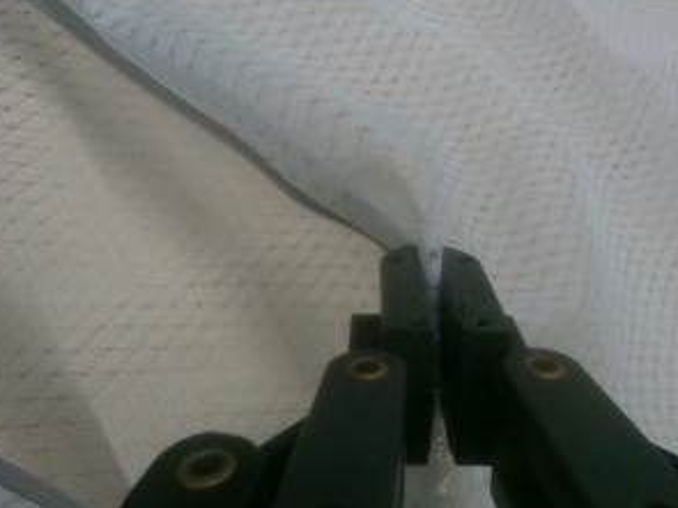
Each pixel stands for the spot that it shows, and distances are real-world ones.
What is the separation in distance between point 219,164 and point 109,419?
0.280 feet

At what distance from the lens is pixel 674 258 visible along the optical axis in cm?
19.8

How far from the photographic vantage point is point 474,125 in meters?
0.193

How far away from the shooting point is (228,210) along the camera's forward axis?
0.168 metres

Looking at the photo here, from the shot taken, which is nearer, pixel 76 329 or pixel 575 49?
pixel 76 329

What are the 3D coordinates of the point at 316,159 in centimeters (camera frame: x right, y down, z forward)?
(-0.7, -2.9, 15.7)

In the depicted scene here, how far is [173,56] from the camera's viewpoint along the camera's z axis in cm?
16.6

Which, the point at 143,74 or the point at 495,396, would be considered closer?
the point at 495,396

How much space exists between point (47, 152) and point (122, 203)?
0.093 ft

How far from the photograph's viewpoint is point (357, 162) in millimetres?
149

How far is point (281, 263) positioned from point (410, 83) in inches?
3.54

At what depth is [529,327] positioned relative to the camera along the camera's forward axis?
0.169 meters

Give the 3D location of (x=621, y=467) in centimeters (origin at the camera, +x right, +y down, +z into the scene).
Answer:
(2.9, 2.2, 4.9)

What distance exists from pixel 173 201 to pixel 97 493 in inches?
3.41

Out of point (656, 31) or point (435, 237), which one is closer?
point (435, 237)

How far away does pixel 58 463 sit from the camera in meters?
0.118

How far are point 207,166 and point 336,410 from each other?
128 mm

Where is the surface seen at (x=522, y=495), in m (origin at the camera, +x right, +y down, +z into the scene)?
(0.024, 0.031, 0.063)

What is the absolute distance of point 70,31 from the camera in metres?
0.181

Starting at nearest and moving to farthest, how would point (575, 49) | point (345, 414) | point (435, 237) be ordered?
point (345, 414) < point (435, 237) < point (575, 49)

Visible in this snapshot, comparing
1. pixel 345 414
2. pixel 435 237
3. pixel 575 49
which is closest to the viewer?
pixel 345 414

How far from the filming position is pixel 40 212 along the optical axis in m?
0.157

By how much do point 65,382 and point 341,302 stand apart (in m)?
0.080
